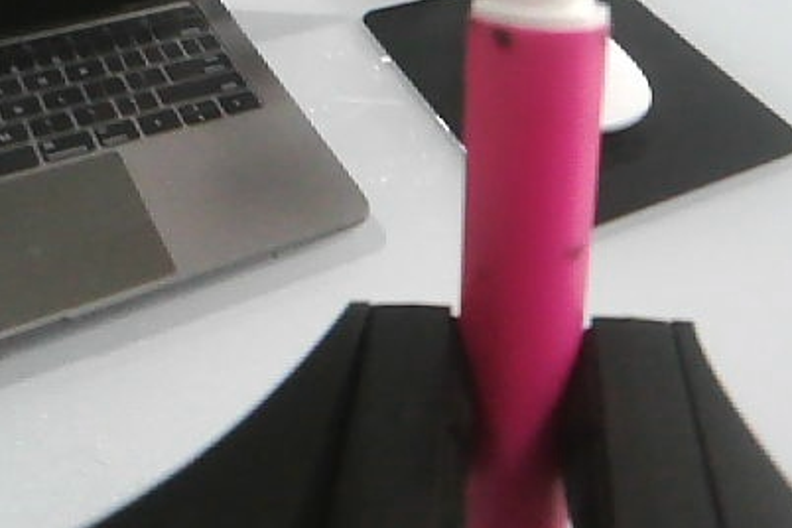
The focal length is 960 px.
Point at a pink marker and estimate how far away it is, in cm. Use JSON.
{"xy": [540, 24], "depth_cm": 9.1}
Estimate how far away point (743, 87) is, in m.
0.54
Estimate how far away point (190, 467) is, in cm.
8.2
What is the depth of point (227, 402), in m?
0.35
